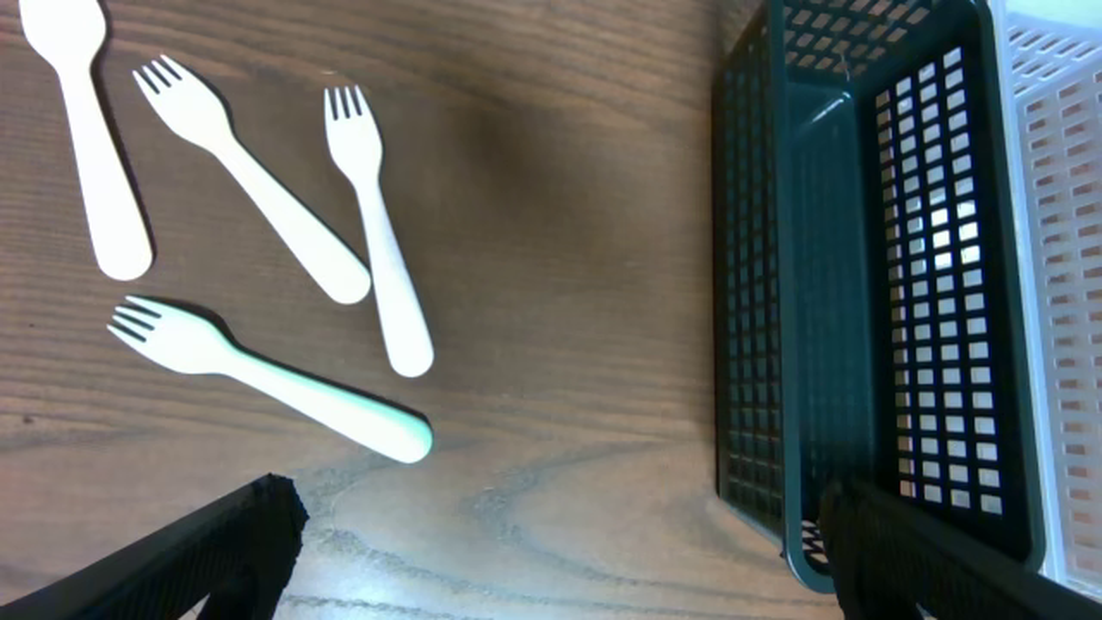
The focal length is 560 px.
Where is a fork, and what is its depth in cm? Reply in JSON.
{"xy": [190, 105], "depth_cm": 27.3}
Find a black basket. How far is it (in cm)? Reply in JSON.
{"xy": [873, 379], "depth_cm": 33.0}
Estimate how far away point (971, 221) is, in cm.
28.0
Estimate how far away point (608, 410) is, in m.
0.300
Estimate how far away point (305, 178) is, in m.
0.285
